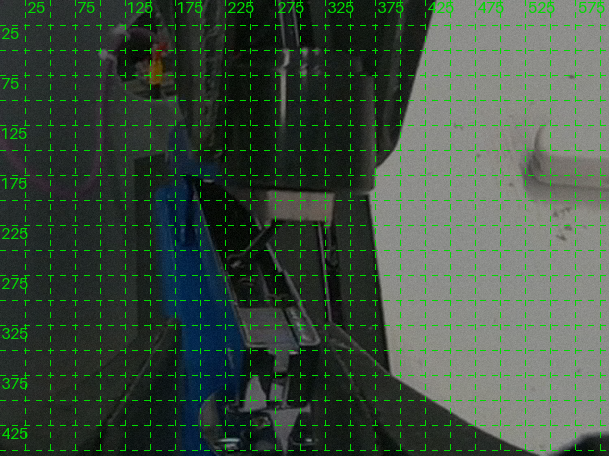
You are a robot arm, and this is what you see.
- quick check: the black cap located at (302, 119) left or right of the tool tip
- Right
